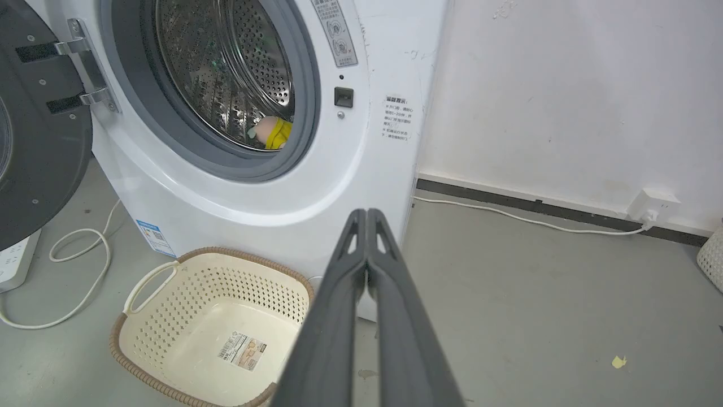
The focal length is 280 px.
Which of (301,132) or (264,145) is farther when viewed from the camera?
(264,145)

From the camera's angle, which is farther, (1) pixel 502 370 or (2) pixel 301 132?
(1) pixel 502 370

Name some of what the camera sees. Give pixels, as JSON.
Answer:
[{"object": "white cable", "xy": [108, 261]}, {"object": "power strip", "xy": [14, 263]}]

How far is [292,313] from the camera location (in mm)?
581

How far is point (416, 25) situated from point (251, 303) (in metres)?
0.61

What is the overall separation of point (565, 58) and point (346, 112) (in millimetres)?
649

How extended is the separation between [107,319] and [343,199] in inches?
24.86

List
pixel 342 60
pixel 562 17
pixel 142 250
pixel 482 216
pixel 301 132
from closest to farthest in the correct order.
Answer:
1. pixel 342 60
2. pixel 301 132
3. pixel 562 17
4. pixel 142 250
5. pixel 482 216

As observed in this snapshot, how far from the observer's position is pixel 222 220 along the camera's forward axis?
0.52 m

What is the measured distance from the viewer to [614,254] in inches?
30.76

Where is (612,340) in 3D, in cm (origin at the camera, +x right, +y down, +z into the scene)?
(57.3, 31.7, 59.2)

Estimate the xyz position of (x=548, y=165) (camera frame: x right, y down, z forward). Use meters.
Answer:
(0.563, -0.104, 0.808)

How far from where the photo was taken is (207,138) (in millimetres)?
515

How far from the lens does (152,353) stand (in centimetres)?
49.2

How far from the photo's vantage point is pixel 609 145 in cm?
72.6

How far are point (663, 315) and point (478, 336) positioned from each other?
495 millimetres

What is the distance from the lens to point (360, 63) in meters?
0.30

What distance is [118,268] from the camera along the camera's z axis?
2.279 ft
